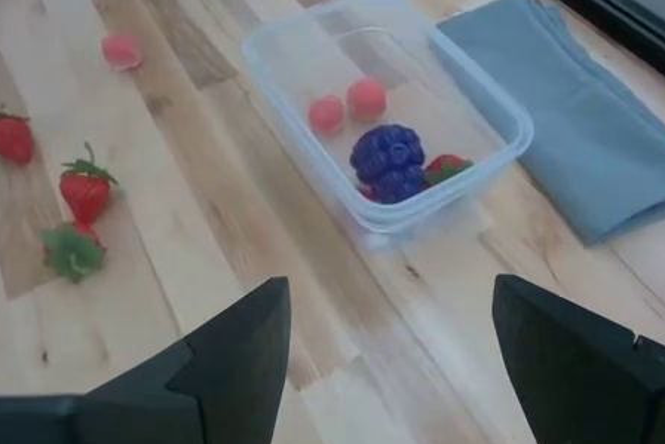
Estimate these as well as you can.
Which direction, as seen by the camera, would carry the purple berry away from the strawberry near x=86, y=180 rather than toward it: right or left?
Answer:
right
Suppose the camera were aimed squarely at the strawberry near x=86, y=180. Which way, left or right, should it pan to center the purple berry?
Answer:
right
